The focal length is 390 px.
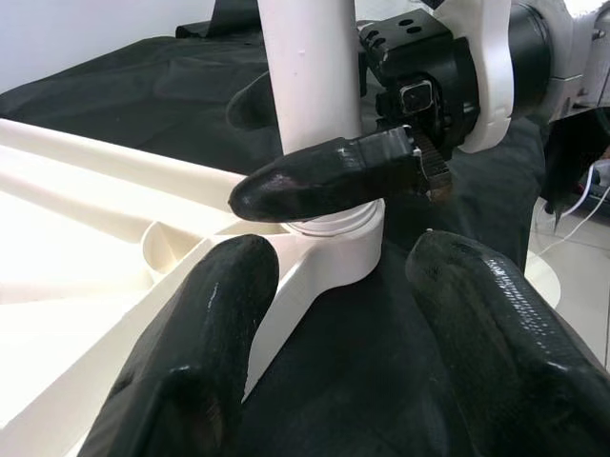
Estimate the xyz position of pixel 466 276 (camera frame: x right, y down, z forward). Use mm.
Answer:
(30, 9, 74)

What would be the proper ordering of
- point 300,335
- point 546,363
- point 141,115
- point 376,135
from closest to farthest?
point 546,363 < point 376,135 < point 300,335 < point 141,115

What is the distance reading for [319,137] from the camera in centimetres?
15.4

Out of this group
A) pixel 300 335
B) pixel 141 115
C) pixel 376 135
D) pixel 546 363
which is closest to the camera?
pixel 546 363

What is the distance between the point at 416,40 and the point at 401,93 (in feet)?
0.07

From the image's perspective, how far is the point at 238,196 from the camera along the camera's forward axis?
141mm

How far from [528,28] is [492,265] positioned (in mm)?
125

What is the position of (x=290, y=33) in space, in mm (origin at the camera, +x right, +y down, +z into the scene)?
(-7, -69, 136)

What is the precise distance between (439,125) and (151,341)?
13.3cm

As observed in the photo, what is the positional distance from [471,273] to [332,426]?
0.11m

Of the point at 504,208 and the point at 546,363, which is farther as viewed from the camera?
the point at 504,208

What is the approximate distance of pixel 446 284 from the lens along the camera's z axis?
80mm

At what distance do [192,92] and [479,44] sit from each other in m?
0.37

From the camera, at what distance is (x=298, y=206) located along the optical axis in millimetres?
135

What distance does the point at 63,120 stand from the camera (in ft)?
1.41

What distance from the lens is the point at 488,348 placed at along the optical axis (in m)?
0.07

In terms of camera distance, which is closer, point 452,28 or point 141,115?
point 452,28

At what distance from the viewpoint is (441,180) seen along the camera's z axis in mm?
138

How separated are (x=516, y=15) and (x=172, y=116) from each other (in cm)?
33.6

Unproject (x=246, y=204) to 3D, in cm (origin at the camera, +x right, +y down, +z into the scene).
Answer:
(-2.3, -0.9, 13.9)

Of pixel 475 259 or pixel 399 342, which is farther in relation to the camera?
pixel 399 342

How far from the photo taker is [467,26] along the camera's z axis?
5.58 inches

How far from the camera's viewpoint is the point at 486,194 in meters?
0.26
